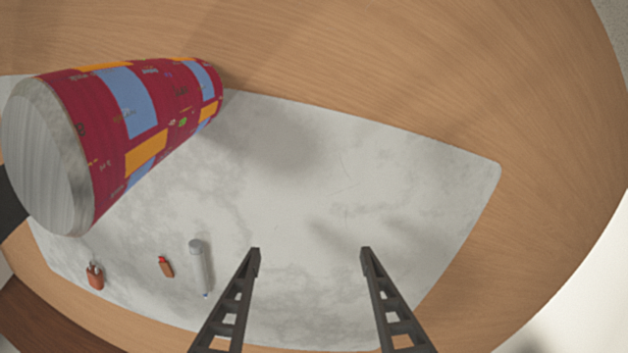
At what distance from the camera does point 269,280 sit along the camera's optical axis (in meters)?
0.243

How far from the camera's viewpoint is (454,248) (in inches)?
9.43

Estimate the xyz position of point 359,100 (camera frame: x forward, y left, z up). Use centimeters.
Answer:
(16.8, -3.2, 5.4)

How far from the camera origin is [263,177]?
0.190 meters

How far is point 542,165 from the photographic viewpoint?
201 mm

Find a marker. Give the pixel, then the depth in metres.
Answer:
[199, 266], 0.213 metres

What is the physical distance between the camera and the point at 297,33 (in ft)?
0.479

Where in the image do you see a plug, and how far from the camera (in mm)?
(166, 267), 225 mm

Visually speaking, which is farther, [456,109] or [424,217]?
[424,217]

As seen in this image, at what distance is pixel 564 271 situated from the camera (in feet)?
1.093

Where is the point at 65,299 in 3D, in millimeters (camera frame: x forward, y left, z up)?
(300, 560, -277)

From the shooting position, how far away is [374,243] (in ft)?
0.741

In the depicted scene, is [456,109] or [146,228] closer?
[456,109]

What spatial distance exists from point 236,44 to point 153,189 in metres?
0.144

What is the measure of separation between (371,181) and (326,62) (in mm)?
99

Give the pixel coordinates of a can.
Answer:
(100, 132)

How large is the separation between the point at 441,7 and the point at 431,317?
0.394m

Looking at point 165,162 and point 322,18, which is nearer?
point 322,18

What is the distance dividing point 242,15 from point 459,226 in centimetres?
27.3

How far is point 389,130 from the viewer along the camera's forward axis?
0.582ft
